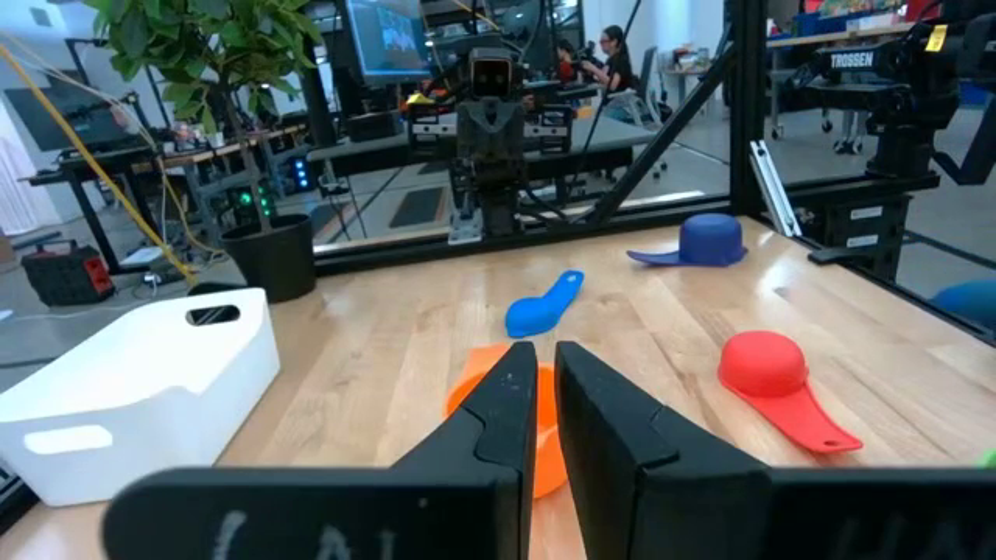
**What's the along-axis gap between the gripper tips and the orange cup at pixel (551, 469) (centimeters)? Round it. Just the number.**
16

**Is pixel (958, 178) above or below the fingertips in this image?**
Above.

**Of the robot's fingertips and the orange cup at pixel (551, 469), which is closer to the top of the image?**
The robot's fingertips.

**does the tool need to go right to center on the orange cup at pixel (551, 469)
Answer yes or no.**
Yes.

